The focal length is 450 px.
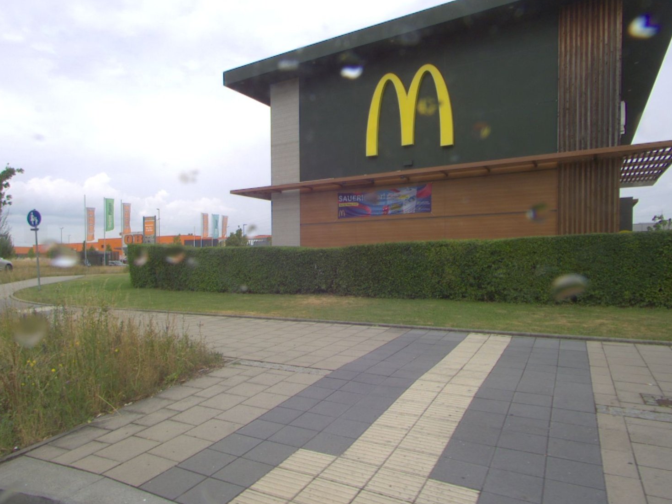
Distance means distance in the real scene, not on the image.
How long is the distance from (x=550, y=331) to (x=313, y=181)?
14041mm

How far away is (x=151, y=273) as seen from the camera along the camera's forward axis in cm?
1653

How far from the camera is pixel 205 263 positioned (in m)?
14.7

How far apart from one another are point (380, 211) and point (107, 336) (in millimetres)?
14891

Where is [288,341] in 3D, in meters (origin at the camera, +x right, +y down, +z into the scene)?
(-0.72, 1.28, 6.64)

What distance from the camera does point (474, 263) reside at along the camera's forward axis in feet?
34.6

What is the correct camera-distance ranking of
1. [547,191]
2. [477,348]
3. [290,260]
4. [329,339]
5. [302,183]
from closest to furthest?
1. [477,348]
2. [329,339]
3. [290,260]
4. [547,191]
5. [302,183]

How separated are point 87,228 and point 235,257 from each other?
174 ft

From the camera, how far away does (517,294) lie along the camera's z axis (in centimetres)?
1013

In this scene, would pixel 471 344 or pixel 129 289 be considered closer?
pixel 471 344

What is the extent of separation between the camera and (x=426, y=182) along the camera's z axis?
17414 mm

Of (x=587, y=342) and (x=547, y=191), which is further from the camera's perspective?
(x=547, y=191)

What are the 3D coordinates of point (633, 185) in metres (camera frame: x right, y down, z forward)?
(12.46, -2.67, 20.20)

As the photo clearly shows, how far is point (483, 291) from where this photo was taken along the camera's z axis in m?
10.5

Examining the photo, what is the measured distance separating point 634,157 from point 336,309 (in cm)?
1121

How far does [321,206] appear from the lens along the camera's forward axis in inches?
767

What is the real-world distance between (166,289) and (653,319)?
1393 cm

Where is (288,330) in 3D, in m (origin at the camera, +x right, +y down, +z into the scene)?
(-0.82, 1.28, 7.54)

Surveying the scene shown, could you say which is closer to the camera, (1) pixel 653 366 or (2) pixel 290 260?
(1) pixel 653 366

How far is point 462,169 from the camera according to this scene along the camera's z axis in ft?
52.9

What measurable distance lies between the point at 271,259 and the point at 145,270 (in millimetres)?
6410

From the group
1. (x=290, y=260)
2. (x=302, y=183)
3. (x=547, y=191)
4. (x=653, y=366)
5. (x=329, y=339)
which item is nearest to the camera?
(x=653, y=366)

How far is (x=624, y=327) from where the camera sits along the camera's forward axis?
23.6 ft
